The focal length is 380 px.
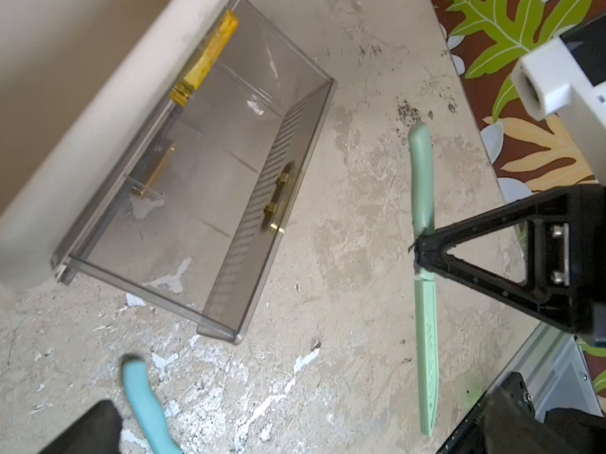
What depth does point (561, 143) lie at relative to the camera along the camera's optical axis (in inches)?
23.86

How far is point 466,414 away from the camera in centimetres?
51.1

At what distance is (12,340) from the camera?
0.274 metres

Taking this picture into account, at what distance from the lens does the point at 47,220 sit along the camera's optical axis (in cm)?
8.0

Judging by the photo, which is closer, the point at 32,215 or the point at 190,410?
the point at 32,215

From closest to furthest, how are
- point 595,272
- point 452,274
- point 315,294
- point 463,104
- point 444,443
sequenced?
point 595,272 → point 452,274 → point 315,294 → point 444,443 → point 463,104

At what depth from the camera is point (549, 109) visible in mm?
193

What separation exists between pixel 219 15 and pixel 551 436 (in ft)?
0.435

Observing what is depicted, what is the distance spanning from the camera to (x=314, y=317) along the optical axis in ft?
1.335

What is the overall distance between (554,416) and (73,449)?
51.2 centimetres

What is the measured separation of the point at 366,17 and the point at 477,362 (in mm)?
488

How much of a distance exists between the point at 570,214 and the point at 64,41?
21.4 cm

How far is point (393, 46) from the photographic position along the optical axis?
545 millimetres

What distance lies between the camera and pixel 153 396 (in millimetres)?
308

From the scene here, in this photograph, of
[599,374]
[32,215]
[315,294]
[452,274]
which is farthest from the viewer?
[599,374]

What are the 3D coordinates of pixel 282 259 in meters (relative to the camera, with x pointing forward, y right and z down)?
(0.397, -0.021, 0.031)

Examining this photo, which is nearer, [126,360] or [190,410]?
[126,360]

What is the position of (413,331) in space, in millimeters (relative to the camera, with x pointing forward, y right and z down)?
(481, 140, 123)

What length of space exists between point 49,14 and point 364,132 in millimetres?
417

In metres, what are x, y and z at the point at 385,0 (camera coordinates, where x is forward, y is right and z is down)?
(0.554, 0.127, -0.324)

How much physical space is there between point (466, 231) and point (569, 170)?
54.2cm

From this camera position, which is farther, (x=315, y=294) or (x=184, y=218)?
(x=315, y=294)

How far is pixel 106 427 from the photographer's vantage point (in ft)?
0.304
